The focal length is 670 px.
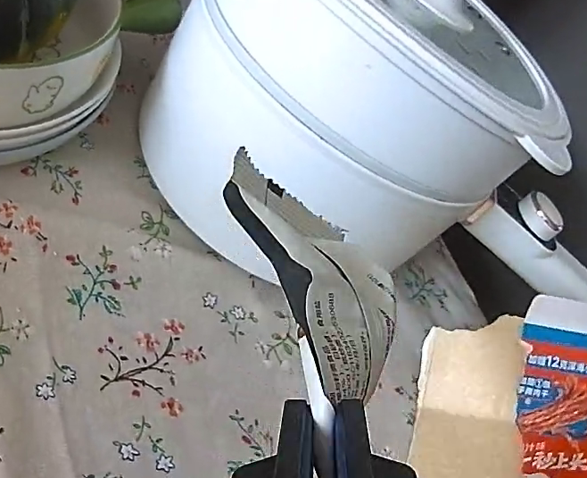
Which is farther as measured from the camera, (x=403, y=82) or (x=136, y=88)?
(x=136, y=88)

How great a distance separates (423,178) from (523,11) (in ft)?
1.527

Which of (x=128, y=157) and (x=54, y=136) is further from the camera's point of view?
(x=128, y=157)

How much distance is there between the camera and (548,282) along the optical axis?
0.371 m

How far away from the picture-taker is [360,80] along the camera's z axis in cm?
23.3

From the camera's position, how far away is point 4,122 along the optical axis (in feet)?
0.826

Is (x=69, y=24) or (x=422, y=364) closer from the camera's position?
(x=69, y=24)

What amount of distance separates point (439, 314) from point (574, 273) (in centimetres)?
11.1

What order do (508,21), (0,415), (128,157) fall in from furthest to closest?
(508,21) > (128,157) > (0,415)

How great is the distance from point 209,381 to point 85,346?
0.224ft

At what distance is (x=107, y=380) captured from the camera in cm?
25.2

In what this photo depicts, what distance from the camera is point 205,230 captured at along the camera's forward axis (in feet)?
1.034

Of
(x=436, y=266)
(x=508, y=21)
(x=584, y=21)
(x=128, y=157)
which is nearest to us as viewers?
(x=128, y=157)

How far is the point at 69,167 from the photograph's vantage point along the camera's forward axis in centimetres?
31.1

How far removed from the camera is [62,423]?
0.743 feet

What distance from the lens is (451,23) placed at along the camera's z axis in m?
0.284

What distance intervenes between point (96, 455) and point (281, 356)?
0.418 ft

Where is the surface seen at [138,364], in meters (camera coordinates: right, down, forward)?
(-0.079, 0.062, 0.267)

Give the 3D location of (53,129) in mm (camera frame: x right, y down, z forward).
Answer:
(-127, -59, 272)

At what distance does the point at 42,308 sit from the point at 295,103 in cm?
15.8

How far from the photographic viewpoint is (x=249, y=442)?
0.274m

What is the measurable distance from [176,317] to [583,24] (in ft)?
1.737

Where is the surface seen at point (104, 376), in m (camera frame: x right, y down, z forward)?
(-0.092, 0.065, 0.253)
